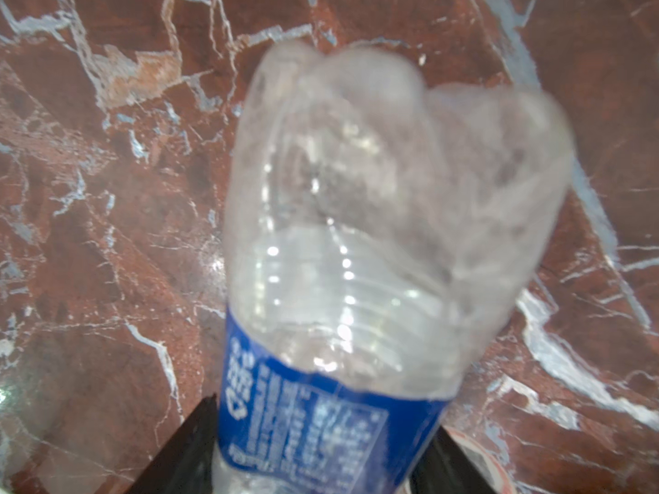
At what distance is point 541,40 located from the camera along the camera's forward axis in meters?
0.098

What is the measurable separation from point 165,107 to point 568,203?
0.144m

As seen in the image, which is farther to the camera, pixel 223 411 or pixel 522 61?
pixel 522 61

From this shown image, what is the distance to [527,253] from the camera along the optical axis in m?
0.113

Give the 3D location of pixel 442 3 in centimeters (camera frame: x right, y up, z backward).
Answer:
(3.5, 7.1, -9.6)

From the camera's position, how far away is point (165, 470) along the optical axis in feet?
0.213

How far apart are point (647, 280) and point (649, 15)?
0.255 ft

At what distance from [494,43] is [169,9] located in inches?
4.20

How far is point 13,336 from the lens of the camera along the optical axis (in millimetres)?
132

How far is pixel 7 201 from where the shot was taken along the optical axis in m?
0.117

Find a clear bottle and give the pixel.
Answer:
(370, 232)

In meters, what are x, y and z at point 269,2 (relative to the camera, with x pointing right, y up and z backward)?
(-0.020, 0.075, -0.098)

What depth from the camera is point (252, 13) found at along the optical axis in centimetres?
9.8

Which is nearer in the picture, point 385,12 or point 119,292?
point 385,12

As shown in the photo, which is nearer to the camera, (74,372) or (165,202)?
(165,202)

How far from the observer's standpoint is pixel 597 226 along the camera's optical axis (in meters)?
0.110

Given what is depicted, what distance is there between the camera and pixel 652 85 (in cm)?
10.0

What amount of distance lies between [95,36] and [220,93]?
0.049 metres
